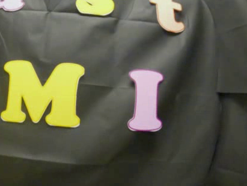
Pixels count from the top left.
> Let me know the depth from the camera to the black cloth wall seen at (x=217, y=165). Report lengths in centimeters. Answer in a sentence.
That's 88.6 centimeters.
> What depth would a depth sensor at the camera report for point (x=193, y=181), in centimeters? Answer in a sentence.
The depth is 89.7 centimeters.
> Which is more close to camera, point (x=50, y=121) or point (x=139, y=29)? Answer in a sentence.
Point (x=50, y=121) is in front.
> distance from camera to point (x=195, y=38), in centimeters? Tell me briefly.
Somewhere near 100.5 centimeters.
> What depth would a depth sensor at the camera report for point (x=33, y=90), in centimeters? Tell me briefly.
76.8 centimeters from the camera.
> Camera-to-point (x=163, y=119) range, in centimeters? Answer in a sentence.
Its depth is about 90.2 centimeters.
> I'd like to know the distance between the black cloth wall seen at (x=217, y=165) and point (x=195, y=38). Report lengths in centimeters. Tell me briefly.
Somewhere around 76.8 centimeters.
